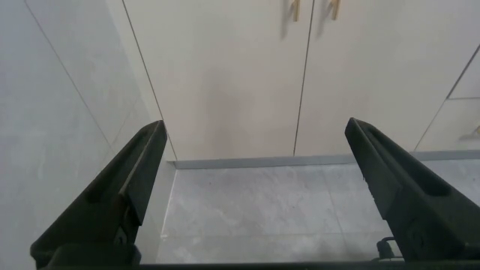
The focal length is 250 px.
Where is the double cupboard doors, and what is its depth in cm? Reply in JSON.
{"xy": [224, 75], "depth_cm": 61.0}
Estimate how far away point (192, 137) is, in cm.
74.5
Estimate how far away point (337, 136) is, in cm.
77.5
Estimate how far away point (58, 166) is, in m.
0.37
